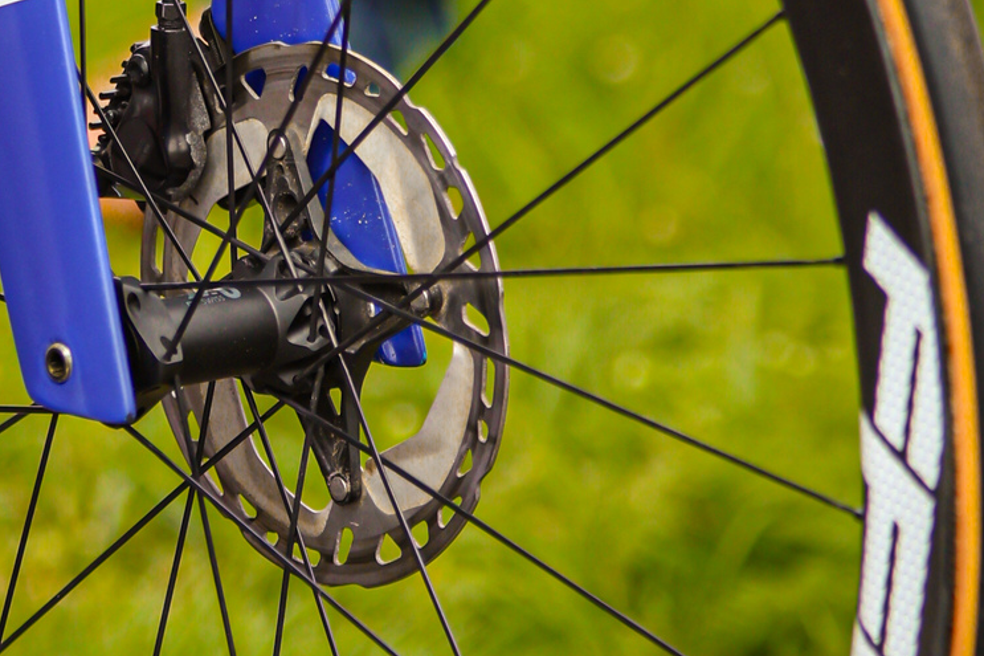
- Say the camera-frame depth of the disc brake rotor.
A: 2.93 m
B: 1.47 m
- B
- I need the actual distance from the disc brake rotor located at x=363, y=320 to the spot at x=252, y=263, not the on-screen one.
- 0.04 m
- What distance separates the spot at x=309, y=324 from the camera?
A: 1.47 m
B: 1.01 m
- A
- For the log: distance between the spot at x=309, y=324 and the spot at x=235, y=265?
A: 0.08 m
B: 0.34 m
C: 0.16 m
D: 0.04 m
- D
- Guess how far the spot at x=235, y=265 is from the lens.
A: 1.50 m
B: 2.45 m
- A
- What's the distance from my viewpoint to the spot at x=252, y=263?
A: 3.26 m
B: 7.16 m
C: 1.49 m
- C
